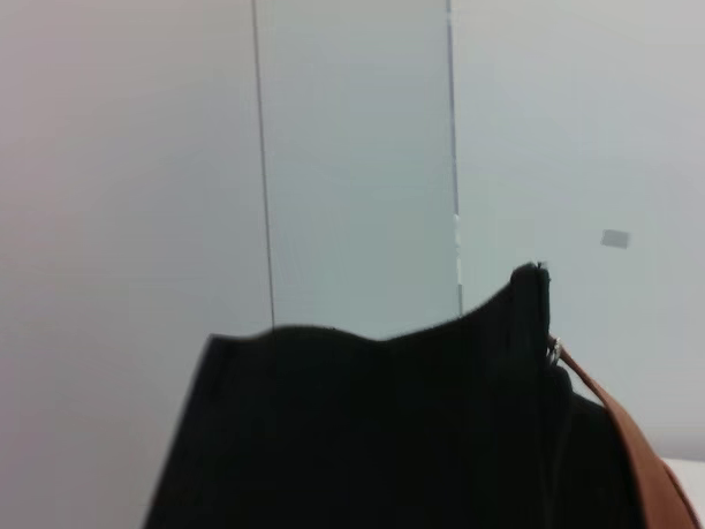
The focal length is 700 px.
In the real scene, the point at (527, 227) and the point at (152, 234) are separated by 56.2 centimeters, point to point.
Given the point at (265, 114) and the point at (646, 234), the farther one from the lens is the point at (646, 234).
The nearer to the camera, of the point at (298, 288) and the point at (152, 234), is the point at (152, 234).
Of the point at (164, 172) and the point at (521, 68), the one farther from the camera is the point at (521, 68).
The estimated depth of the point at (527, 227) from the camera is 92.4 centimeters.
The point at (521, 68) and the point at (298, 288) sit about 46.6 centimeters from each other.
